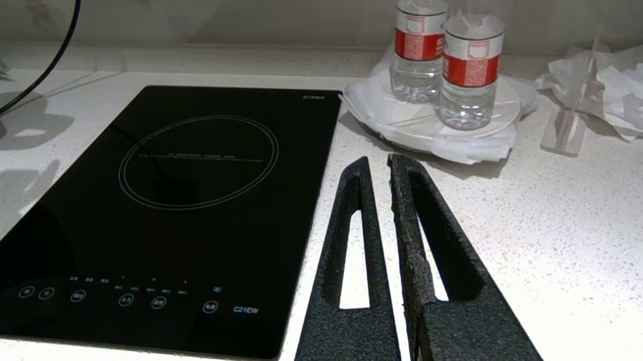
Question: Is the surface at <625, 354> farther from the camera than the surface at <514, 282>, or is it the other way around?
Answer: surface at <514, 282>

Question: Say which is more distant from the camera: the counter at pixel <601, 244> or the surface at <92, 164>.
Answer: surface at <92, 164>

Question: Say which is nearer to the lens: the surface at <544, 267> or the surface at <111, 238>.
Answer: surface at <544, 267>

Question: Determine whether the surface at <633, 128> is positioned at a distance of less than 0.94 meters from the camera. (yes/no)
Answer: Yes.

Question: What's the camera depth reading for the surface at <244, 236>, in metres? Digits only.
Answer: 0.453

Question: How much distance lies between the surface at <633, 128> and the counter at pixel <601, 244>, point to point, in metres? Digits only.
Answer: 0.204

